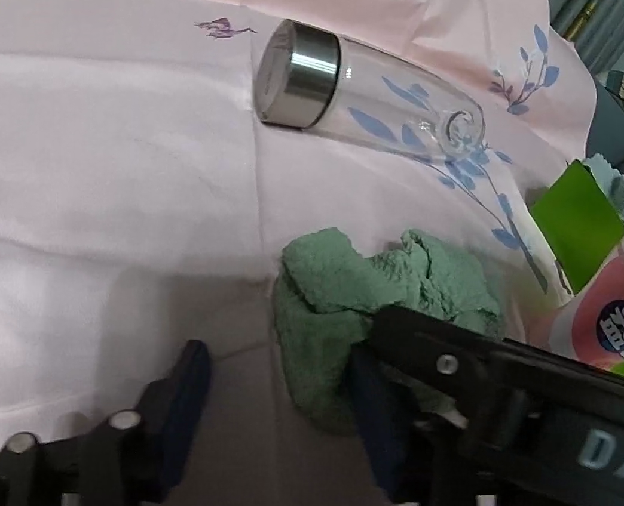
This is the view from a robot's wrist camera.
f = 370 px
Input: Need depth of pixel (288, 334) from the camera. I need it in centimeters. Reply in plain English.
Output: The camera is separated from pixel (288, 334) by 12 centimeters.
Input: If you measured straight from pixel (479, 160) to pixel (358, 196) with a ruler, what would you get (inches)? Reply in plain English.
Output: A straight line from pixel (479, 160) to pixel (358, 196) would be 7 inches long.
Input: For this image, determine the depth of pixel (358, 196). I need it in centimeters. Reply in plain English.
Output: Pixel (358, 196) sits 20 centimeters from the camera.
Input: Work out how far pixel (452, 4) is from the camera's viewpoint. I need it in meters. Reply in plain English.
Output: Pixel (452, 4) is at a depth of 0.42 meters.
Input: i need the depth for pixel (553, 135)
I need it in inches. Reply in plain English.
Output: The camera is separated from pixel (553, 135) by 22 inches.
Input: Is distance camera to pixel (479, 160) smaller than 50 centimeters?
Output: yes
